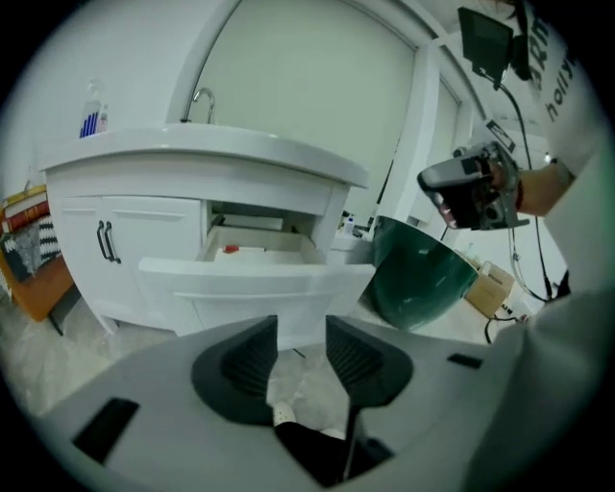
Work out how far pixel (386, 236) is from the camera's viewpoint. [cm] ~71.0 cm
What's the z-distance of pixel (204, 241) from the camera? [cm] ~29.2 cm
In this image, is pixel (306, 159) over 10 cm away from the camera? yes
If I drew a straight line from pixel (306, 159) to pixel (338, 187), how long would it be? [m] ~0.116 m
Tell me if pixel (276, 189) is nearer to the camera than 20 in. yes
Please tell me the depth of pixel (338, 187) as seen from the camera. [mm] ~331 mm
